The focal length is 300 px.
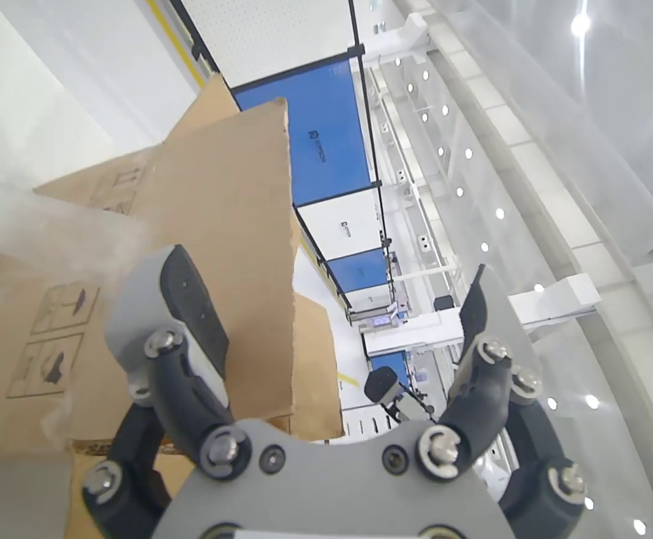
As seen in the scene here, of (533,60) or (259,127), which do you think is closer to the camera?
(259,127)

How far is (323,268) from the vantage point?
15.953ft

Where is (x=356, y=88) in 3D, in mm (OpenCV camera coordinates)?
(251, -1535, 2370)

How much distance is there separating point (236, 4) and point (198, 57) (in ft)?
1.54

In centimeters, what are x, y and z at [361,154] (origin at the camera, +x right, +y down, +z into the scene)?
(35.7, -116.4, 287.5)

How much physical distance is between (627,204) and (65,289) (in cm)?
676.2

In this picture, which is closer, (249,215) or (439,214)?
(249,215)

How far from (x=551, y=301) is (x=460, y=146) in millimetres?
4440

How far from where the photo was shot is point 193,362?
7.9cm

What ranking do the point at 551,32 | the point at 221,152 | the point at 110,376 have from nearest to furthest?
the point at 110,376 → the point at 221,152 → the point at 551,32

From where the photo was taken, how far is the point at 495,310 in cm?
9.1

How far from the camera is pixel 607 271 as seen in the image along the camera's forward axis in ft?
16.48

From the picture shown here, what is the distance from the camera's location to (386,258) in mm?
4781

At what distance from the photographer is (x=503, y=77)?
19.673ft

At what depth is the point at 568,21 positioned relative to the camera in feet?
13.51

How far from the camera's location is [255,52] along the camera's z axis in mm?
1980

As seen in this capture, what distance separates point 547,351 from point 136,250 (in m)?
8.12

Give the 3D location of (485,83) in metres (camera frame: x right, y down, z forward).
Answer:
(3.727, -4.370, 6.380)

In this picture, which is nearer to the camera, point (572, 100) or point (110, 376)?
point (110, 376)

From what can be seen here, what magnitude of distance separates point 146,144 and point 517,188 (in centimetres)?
721.5

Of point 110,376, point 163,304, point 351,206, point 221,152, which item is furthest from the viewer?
point 351,206

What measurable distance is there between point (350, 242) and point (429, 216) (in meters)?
4.58

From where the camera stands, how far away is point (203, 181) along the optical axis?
212 millimetres
